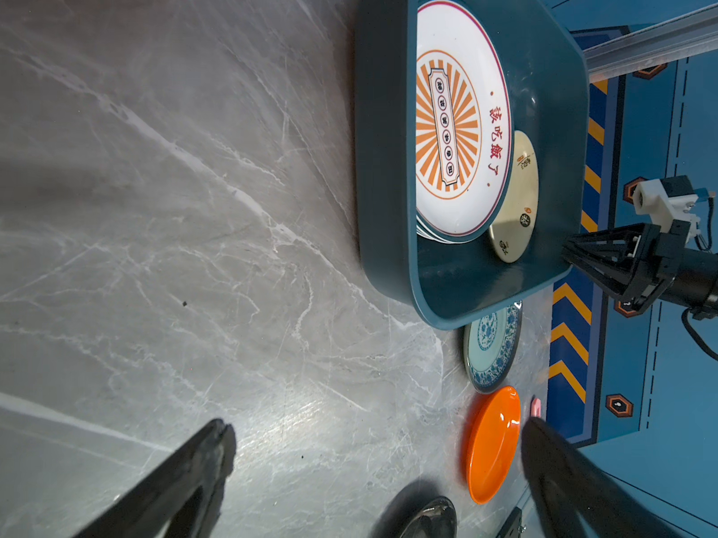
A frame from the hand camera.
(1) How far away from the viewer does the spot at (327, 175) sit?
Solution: Around 218 mm.
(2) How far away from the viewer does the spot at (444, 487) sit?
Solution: Around 374 mm.
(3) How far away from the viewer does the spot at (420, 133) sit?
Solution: Around 238 mm.
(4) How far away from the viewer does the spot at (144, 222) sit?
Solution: Around 156 mm.
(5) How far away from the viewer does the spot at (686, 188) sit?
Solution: Around 317 mm.
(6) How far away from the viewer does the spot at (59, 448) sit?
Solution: Around 146 mm.
